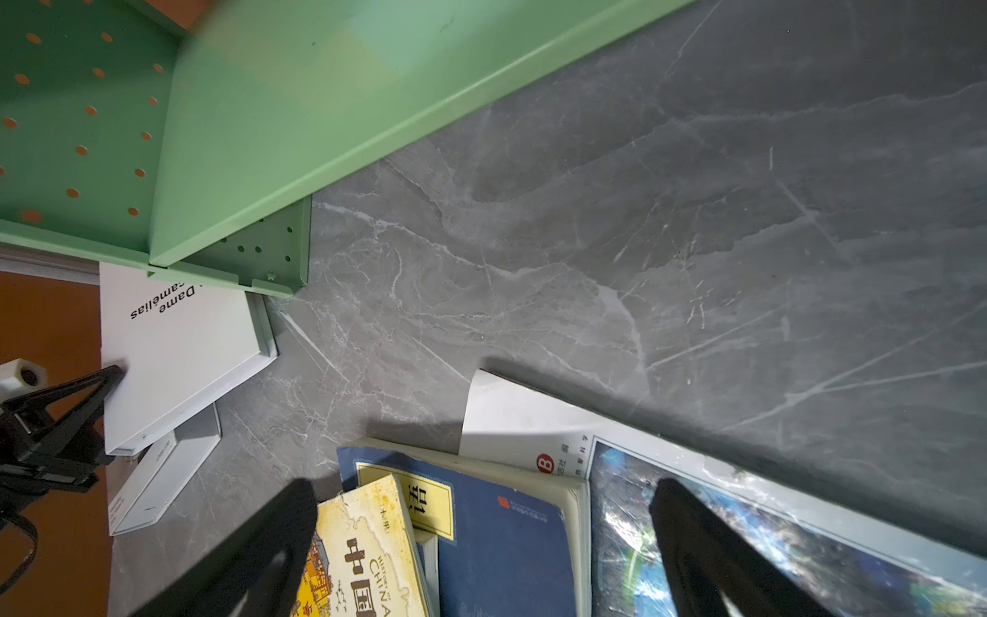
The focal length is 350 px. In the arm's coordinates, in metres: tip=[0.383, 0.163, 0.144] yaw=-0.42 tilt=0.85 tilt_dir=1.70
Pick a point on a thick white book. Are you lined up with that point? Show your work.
Thick white book: pixel (190, 339)
Where the gripper would land if lowered vertically: (585, 438)
Gap right in the picture ~ -0.381 m
Gap up in the picture ~ 0.072 m
Picture right, in the arm's axes = (cos(yaw), sin(yaw)) = (cos(-0.42), sin(-0.42)) = (0.913, -0.408)
Picture up, in the arm's axes = (-sin(yaw), cos(yaw)) = (0.408, 0.913)
Move = gap right * picture right + gap up * picture up = -0.381 * (0.913, -0.408) + 0.072 * (0.408, 0.913) = (-0.318, 0.221) m
Goal = tip + move = (0.383, 0.163) + (-0.318, 0.221) = (0.065, 0.384) m
Length of the move = sqrt((-0.318)**2 + 0.221**2) = 0.387 m
Lined up (within 0.02 m)? 0.387 >= 0.02, so no
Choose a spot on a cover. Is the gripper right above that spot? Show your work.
Cover: pixel (361, 579)
Where the gripper would land if lowered vertically: (585, 438)
Gap right in the picture ~ -0.148 m
Gap up in the picture ~ -0.089 m
Picture right, in the arm's axes = (cos(yaw), sin(yaw)) = (cos(-0.42), sin(-0.42)) = (0.913, -0.408)
Picture up, in the arm's axes = (-sin(yaw), cos(yaw)) = (0.408, 0.913)
Move = gap right * picture right + gap up * picture up = -0.148 * (0.913, -0.408) + (-0.089) * (0.408, 0.913) = (-0.171, -0.021) m
Goal = tip + move = (0.383, 0.163) + (-0.171, -0.021) = (0.212, 0.142) m
Length of the move = sqrt((-0.171)**2 + (-0.021)**2) = 0.172 m
Lined up (within 0.02 m)? 0.172 >= 0.02, so no
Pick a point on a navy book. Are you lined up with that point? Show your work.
Navy book: pixel (505, 564)
Where the gripper would land if lowered vertically: (585, 438)
Gap right in the picture ~ -0.042 m
Gap up in the picture ~ -0.059 m
Picture right, in the arm's axes = (cos(yaw), sin(yaw)) = (cos(-0.42), sin(-0.42)) = (0.913, -0.408)
Picture up, in the arm's axes = (-sin(yaw), cos(yaw)) = (0.408, 0.913)
Move = gap right * picture right + gap up * picture up = -0.042 * (0.913, -0.408) + (-0.059) * (0.408, 0.913) = (-0.062, -0.037) m
Goal = tip + move = (0.383, 0.163) + (-0.062, -0.037) = (0.321, 0.126) m
Length of the move = sqrt((-0.062)**2 + (-0.037)**2) = 0.072 m
Lined up (within 0.02 m)? 0.072 >= 0.02, so no
